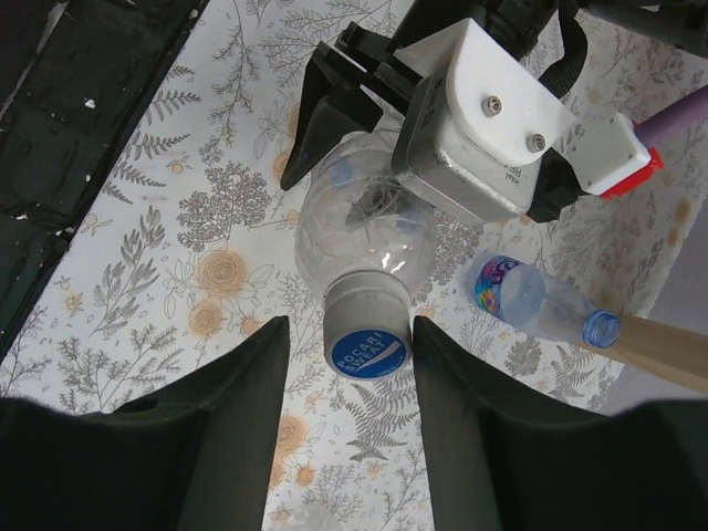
If I want to set a napkin beside the bottle at column 522, row 295 on the side facing the cap at column 367, row 303, which side of the bottle at column 522, row 295 is that in the image, left or right?
Answer: left
Name the side of the bottle at column 522, row 295 where the cap at column 367, row 303 is, left or right.
Answer: left
